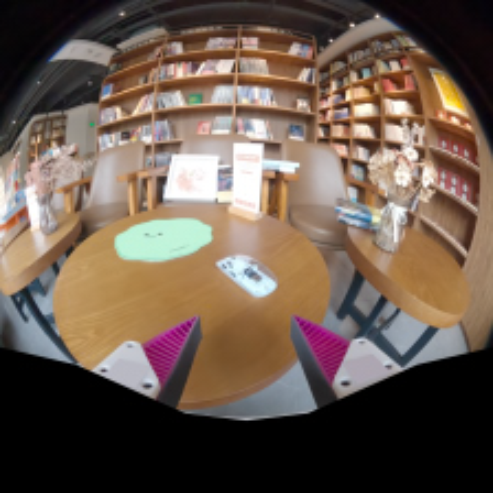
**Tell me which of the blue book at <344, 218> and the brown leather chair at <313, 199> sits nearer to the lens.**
The blue book

